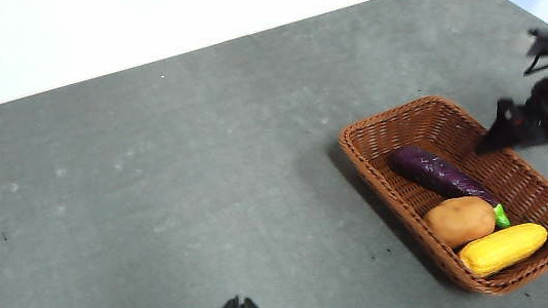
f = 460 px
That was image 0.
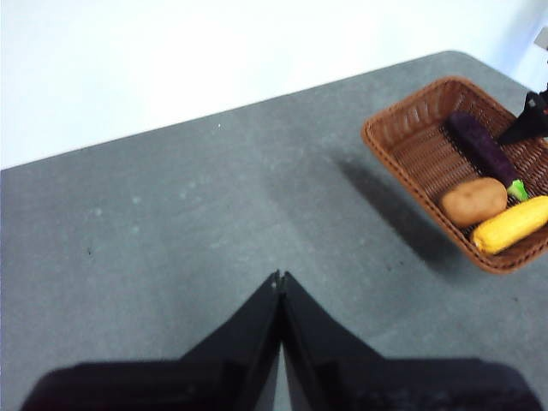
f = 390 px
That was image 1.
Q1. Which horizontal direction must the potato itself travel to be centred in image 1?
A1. Left.

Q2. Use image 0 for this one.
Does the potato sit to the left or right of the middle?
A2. Right.

